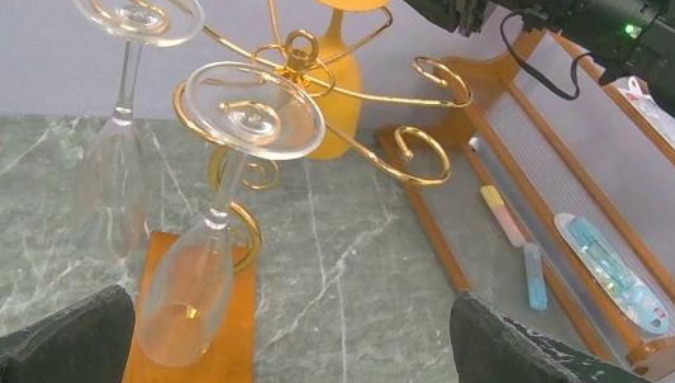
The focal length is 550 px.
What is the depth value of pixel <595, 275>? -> 604 mm
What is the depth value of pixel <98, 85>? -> 697 mm
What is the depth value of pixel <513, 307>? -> 742 mm
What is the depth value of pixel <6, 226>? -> 554 mm
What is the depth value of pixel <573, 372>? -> 88 mm
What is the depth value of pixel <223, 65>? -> 275 mm
